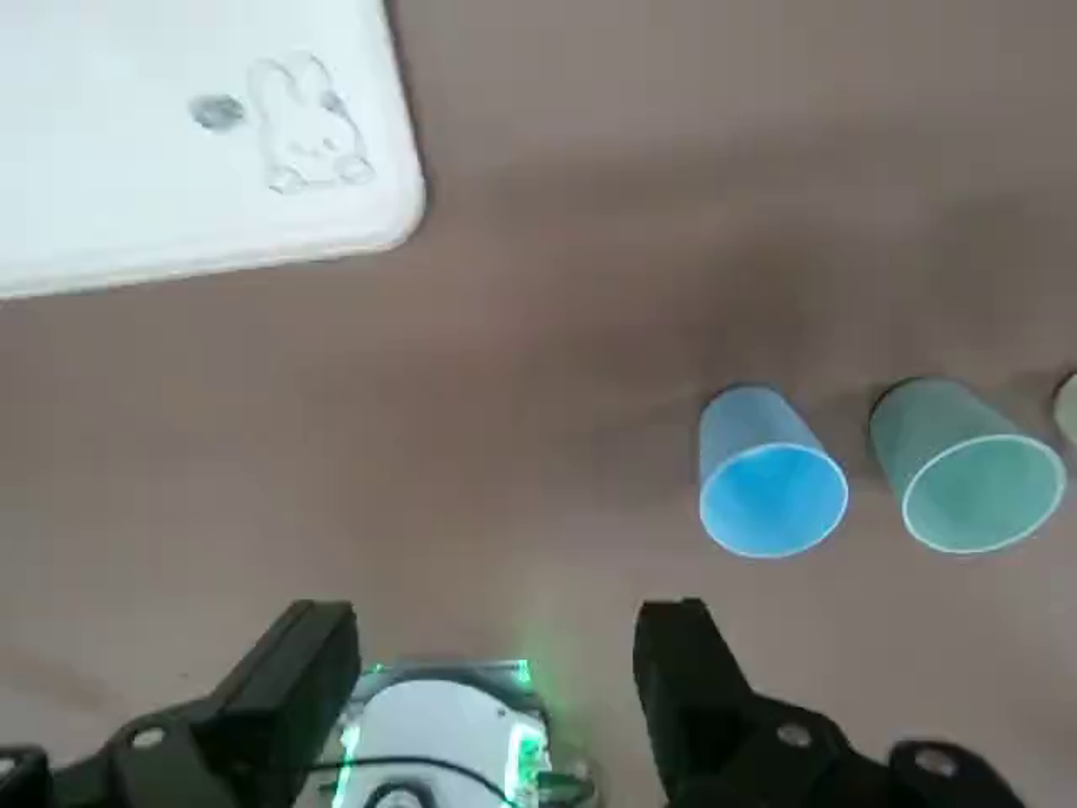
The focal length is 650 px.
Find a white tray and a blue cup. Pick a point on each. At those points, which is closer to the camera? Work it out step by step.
White tray: at (185, 145), depth ≈ 35.0 cm
Blue cup: at (768, 475), depth ≈ 40.4 cm
Depths: 35.0 < 40.4
Answer: white tray
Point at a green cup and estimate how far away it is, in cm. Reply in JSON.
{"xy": [970, 468], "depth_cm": 37.6}
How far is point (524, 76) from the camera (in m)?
0.322
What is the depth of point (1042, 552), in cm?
45.0
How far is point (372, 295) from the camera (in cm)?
38.8
